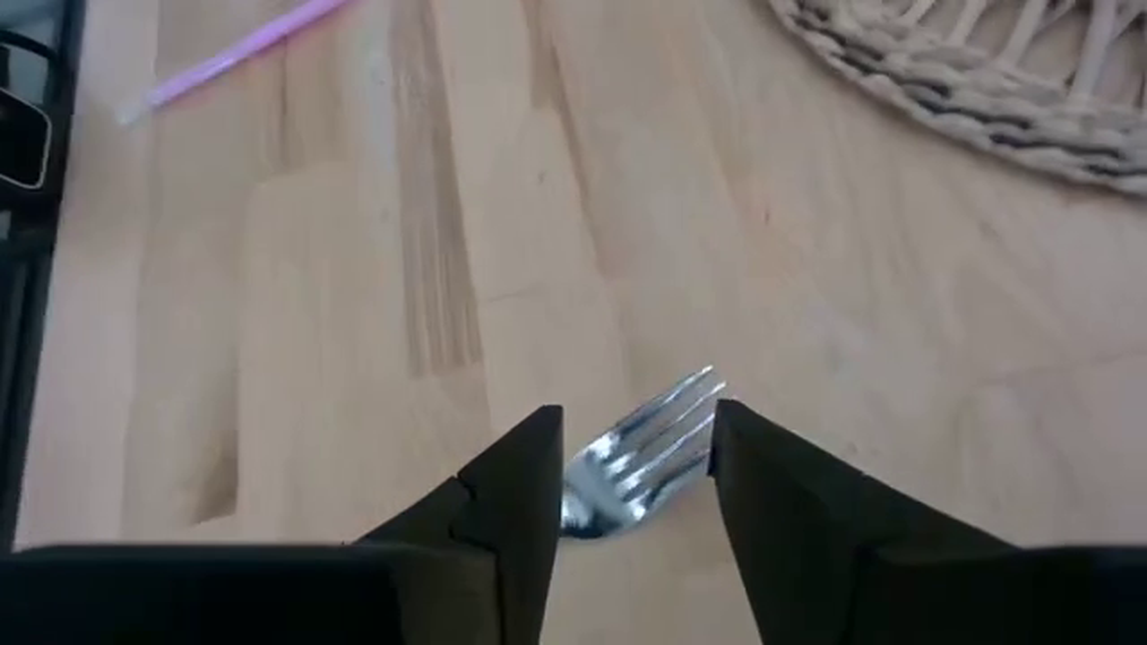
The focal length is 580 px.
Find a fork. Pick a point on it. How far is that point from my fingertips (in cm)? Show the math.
Where the fingertips would meet: pixel (632, 425), depth ~ 10.9 cm
Fork: pixel (638, 464), depth ~ 17.4 cm
Ahead = object depth - fingertip depth = 17.4 - 10.9 = 6.5 cm
Right of the fingertips ~ 0.8 cm
Down from the fingertips ~ 2.3 cm
Distance = sqrt(ahead**2 + right**2 + down**2) = sqrt(6.5**2 + 0.8**2 + 2.3**2) = 6.9 cm
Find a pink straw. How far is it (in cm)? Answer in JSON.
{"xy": [192, 77], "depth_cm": 26.5}
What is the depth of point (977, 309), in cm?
17.0
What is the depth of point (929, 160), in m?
0.19
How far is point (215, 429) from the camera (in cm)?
20.8
